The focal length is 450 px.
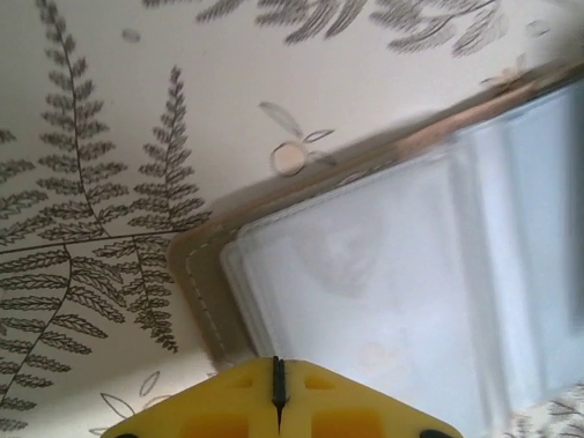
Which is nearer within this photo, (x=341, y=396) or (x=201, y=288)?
(x=341, y=396)

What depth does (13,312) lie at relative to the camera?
0.285ft

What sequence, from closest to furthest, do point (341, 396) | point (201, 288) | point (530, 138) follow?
point (341, 396)
point (201, 288)
point (530, 138)

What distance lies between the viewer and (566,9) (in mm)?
121

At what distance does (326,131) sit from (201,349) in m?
0.058

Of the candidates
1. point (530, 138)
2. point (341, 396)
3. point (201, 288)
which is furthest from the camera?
point (530, 138)

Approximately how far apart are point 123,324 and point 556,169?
12.0 centimetres

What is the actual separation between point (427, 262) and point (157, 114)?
0.241 feet

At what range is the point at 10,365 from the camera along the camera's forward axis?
0.089 meters

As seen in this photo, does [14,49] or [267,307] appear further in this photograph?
[267,307]

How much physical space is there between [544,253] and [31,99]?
0.135 metres

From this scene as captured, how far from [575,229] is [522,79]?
0.048 metres

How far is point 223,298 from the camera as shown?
0.336ft

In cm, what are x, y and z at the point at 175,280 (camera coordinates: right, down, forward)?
(-2.6, 1.3, 9.8)

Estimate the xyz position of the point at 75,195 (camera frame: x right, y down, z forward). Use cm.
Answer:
(-4.2, -0.5, 8.6)

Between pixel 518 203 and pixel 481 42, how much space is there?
0.044 m

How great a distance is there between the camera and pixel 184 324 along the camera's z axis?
10.1 centimetres

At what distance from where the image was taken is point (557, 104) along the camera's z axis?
0.407 feet

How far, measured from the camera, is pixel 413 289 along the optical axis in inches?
4.53

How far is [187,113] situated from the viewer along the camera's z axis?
0.297 ft

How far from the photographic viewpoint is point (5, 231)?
83 millimetres

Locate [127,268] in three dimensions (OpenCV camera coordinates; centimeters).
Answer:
(-3.5, 1.1, 9.3)
